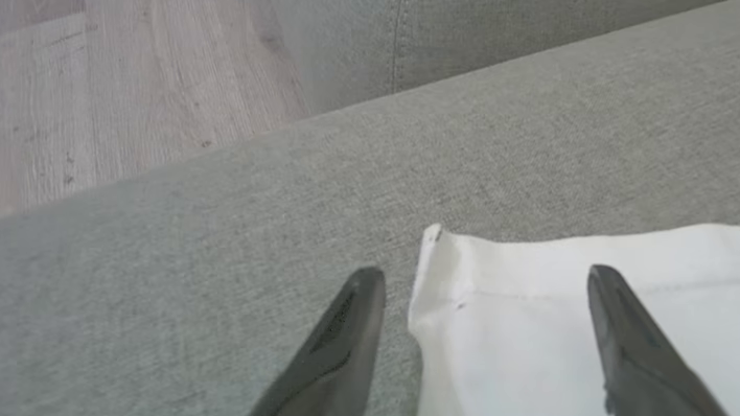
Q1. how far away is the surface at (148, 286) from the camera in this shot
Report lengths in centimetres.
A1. Approximately 14.9 centimetres

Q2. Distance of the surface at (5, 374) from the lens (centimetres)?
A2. Approximately 14.0 centimetres

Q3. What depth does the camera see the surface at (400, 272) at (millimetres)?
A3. Approximately 134 millimetres

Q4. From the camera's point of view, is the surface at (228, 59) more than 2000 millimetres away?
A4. No

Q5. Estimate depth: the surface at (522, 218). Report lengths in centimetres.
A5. Approximately 13.7 centimetres

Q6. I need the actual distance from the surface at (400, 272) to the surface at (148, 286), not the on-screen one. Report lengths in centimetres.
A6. Approximately 6.7 centimetres

